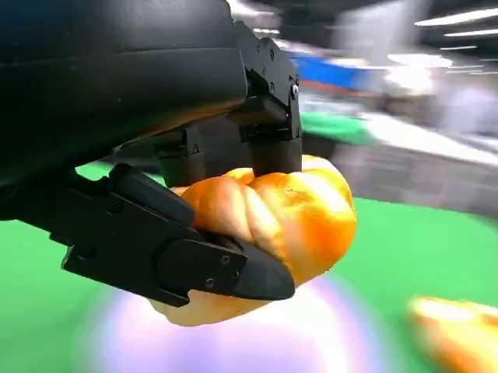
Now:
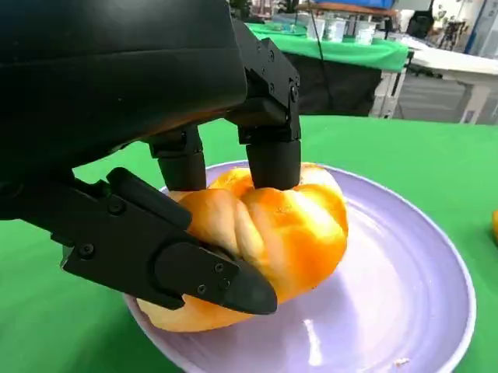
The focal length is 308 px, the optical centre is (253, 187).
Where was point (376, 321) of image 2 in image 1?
out of view
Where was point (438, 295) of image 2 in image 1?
out of view
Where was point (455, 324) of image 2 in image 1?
out of view
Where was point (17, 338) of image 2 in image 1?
out of view
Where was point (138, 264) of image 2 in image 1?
on the gripper
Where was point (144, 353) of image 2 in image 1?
out of view
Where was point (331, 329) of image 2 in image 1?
out of view
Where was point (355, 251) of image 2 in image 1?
[288, 338]
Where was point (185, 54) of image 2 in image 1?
on the gripper
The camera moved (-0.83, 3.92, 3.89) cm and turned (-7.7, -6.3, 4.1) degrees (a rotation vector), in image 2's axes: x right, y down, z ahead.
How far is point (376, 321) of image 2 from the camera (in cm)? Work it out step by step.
Match in image 1: out of view, so can't triangulate
Depth: about 16.0 cm
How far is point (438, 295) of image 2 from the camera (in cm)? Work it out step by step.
Match in image 1: out of view, so can't triangulate
Depth: about 16.8 cm
